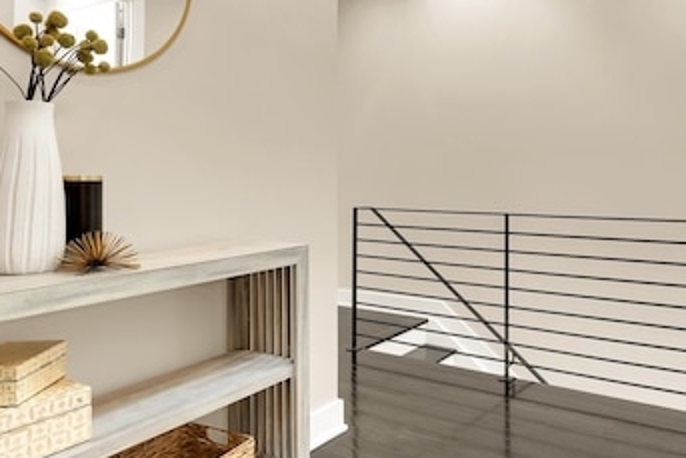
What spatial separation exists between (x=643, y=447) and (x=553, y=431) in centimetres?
37

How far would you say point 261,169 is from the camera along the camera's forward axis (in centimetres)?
222

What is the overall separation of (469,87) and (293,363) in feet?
9.90

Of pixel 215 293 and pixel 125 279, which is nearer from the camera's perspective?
pixel 125 279

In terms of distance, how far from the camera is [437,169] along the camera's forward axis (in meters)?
4.52

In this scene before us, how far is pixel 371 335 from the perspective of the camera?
4.05 meters

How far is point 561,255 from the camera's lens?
390cm

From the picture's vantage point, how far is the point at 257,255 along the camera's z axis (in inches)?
69.9

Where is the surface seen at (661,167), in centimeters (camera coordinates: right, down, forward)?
(209, -40, 346)

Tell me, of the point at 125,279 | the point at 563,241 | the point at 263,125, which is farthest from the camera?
the point at 563,241

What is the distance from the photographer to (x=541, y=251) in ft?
13.2

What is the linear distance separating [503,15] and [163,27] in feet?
9.78

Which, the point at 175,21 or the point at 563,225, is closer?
the point at 175,21

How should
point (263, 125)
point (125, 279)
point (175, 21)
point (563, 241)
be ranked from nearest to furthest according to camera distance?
point (125, 279) < point (175, 21) < point (263, 125) < point (563, 241)

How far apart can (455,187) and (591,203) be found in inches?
42.3

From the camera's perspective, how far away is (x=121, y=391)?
182 cm

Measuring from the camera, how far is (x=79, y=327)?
5.72 ft

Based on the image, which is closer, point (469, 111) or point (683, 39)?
point (683, 39)

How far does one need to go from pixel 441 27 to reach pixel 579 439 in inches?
126

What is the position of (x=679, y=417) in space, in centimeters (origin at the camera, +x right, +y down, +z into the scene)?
(156, 87, 252)

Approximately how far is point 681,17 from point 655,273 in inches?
65.9

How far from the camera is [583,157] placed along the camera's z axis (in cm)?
378

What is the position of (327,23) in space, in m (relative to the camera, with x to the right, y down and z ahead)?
(-0.06, -0.90, 2.45)
